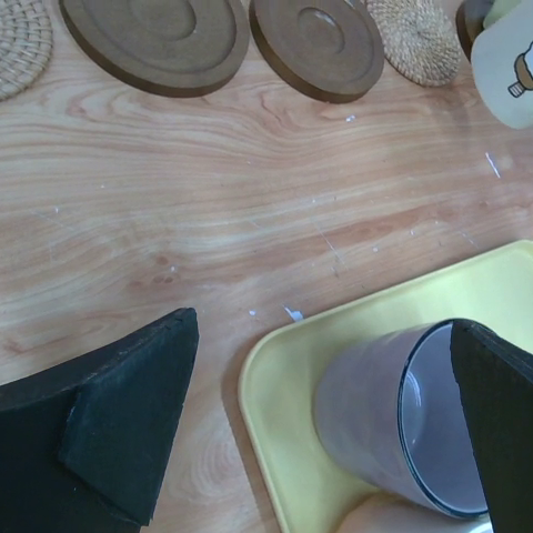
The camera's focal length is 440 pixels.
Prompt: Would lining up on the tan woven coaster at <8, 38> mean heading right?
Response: no

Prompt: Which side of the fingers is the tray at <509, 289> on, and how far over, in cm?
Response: right: 15.4 cm

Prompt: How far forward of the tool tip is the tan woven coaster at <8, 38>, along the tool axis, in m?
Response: 0.145 m

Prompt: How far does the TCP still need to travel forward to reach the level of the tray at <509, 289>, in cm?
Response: 14.5 cm

